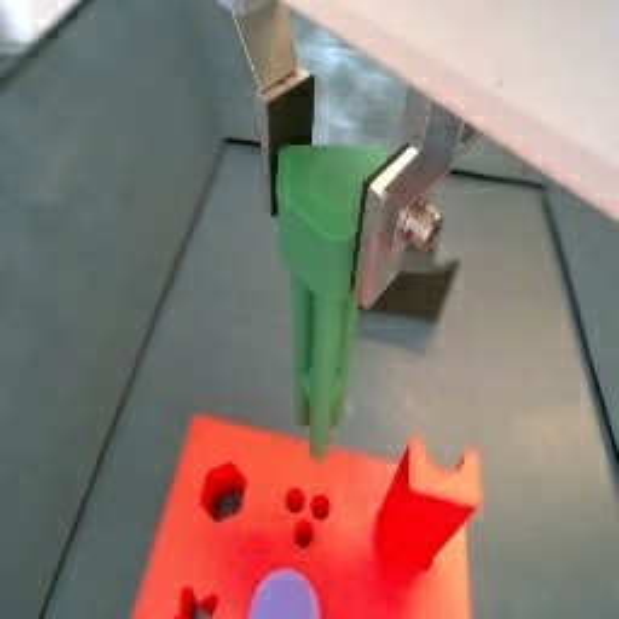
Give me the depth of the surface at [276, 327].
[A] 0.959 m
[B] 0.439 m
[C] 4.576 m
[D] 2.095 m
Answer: [B]
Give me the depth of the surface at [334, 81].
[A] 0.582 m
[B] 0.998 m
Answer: [A]
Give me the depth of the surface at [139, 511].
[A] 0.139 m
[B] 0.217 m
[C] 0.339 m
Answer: [C]
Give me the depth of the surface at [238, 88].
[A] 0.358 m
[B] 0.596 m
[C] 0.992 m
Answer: [B]
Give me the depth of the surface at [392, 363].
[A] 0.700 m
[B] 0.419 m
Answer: [B]
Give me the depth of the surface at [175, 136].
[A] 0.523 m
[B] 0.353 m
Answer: [A]
